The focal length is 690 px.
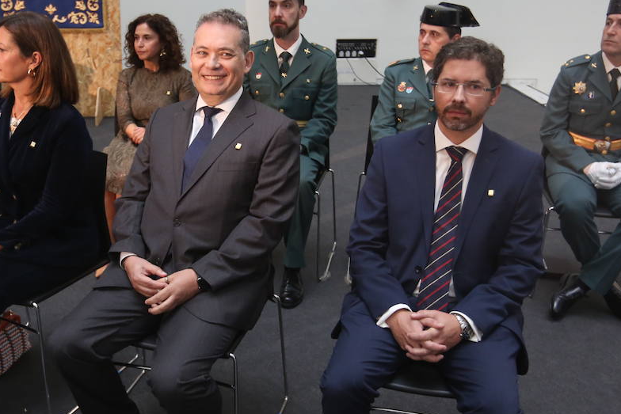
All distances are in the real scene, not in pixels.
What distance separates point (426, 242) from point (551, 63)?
7.38 metres

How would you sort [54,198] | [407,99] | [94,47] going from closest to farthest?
[54,198], [407,99], [94,47]

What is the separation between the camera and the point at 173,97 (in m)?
3.39

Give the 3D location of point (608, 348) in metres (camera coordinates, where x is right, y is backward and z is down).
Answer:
(1.22, -3.03, 0.59)

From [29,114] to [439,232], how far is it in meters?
1.42

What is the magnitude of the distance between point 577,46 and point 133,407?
798 centimetres

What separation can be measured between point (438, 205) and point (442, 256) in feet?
0.49

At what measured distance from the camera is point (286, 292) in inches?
127

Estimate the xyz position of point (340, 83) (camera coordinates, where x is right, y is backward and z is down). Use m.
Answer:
(0.35, -8.49, -1.51)

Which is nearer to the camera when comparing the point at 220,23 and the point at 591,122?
the point at 220,23

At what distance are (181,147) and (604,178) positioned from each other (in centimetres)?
201

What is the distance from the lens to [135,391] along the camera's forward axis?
2.58 m

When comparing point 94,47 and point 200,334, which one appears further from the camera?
point 94,47

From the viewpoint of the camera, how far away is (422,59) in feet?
11.2

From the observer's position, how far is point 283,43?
3572 millimetres

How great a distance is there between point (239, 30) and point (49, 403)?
146cm

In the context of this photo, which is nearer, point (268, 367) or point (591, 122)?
point (268, 367)

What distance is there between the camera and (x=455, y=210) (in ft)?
6.72

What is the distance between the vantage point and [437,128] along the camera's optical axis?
2115 millimetres

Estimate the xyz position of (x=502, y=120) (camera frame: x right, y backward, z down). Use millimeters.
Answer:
(1838, -6964, -837)

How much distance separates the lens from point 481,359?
1.88 meters

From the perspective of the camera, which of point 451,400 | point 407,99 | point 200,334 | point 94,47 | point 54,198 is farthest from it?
point 94,47

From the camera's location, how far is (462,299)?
203 cm
